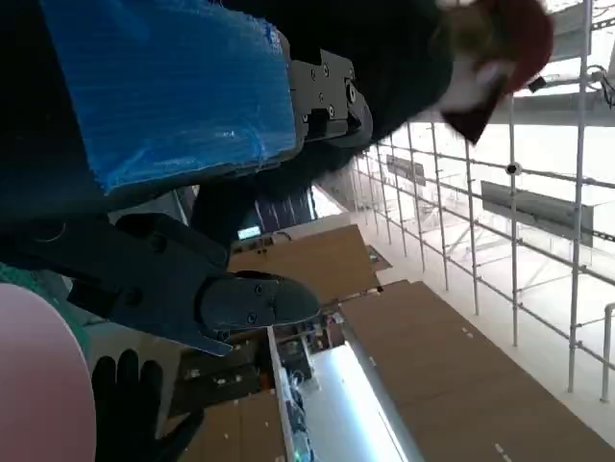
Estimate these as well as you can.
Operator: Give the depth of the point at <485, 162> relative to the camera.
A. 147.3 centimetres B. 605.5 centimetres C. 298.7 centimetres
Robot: C
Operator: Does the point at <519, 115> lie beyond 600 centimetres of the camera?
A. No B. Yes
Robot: A
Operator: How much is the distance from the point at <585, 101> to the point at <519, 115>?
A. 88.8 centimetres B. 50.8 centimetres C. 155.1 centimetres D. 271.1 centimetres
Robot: B
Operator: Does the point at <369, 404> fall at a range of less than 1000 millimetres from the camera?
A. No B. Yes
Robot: A
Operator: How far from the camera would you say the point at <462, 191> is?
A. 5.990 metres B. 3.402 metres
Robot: B
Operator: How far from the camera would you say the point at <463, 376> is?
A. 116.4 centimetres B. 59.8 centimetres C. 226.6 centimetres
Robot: C
